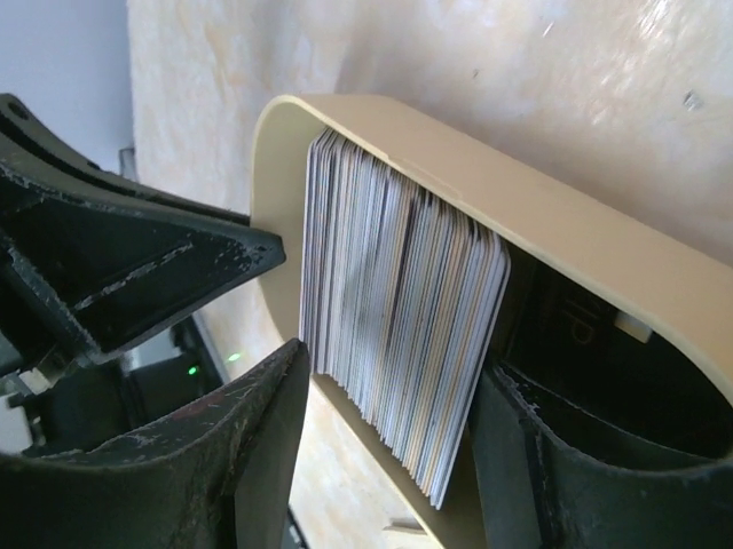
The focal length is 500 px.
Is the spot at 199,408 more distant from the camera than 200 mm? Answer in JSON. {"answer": false}
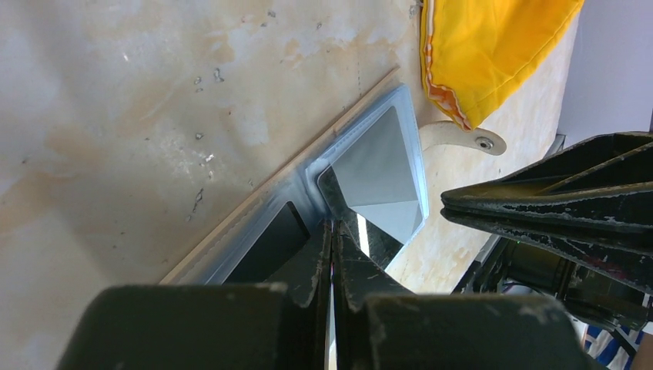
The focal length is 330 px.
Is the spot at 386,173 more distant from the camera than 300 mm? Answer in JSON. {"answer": false}
